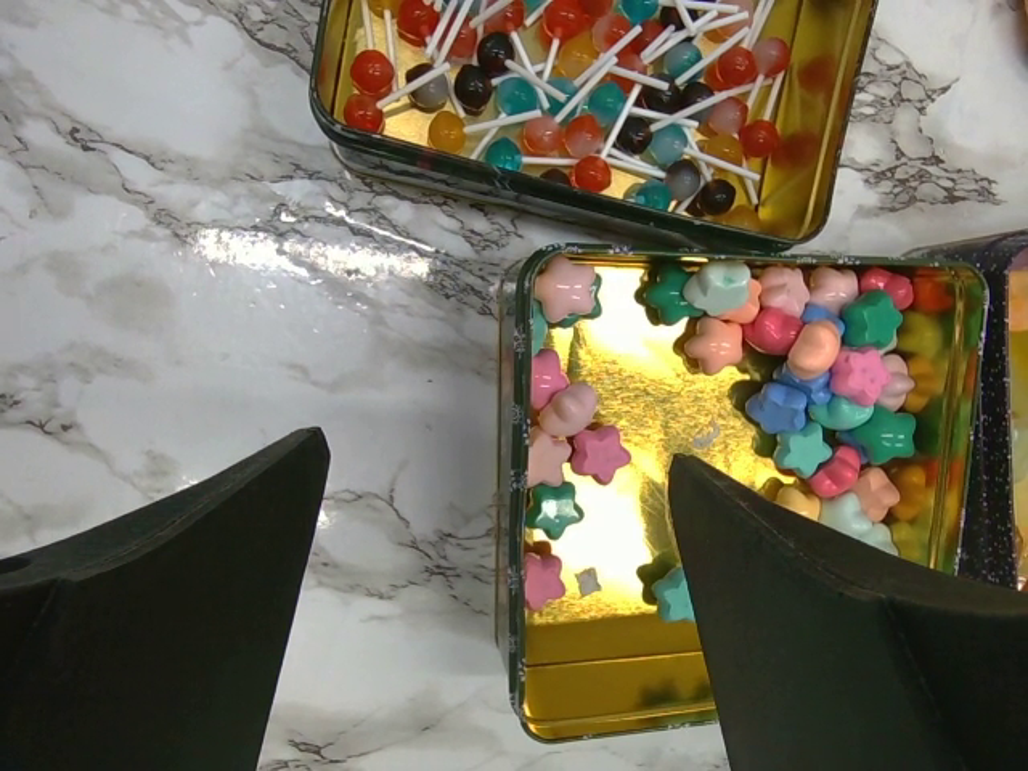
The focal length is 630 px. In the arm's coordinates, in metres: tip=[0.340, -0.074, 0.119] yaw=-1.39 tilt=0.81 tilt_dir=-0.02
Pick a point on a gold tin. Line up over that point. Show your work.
Gold tin: pixel (598, 667)
Spot straight below the gripper: (451, 418)
Offset right in the picture: about 0.060 m
Offset up in the picture: about -0.106 m
Picture right, in the arm's axes = (cos(yaw), sin(yaw)) = (cos(-1.39), sin(-1.39)) = (0.180, -0.984)
Picture up, in the arm's axes = (-sin(yaw), cos(yaw)) = (0.984, 0.180)
Move = offset right * picture right + offset up * picture up = 0.060 * (0.180, -0.984) + (-0.106) * (0.984, 0.180) = (-0.094, -0.078) m
Target = tip + move = (0.340, -0.074) + (-0.094, -0.078) = (0.246, -0.152) m
Distance to move = sqrt((-0.094)^2 + (-0.078)^2) = 0.122 m
Lined up to begin with (within 0.02 m)? 0.122 >= 0.02, so no
